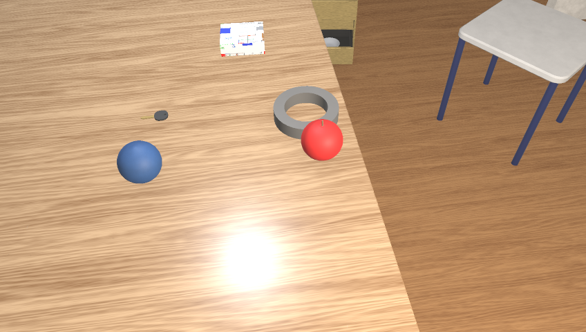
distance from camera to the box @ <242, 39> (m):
1.0
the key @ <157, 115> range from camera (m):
0.8
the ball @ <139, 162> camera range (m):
0.7
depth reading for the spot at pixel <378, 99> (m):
2.3
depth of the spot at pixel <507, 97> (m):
2.3
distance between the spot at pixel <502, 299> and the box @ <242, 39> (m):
1.2
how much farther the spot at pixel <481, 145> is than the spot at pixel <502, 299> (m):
0.5
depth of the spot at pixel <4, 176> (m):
0.8
